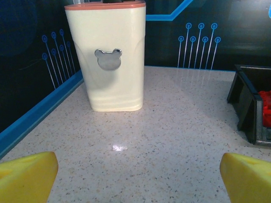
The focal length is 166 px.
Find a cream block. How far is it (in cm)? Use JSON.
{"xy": [127, 84], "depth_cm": 32.1}
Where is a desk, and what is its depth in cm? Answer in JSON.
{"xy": [169, 126], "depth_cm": 31.5}
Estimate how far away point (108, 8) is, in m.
0.243
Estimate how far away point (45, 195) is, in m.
0.084
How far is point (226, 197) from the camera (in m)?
0.205
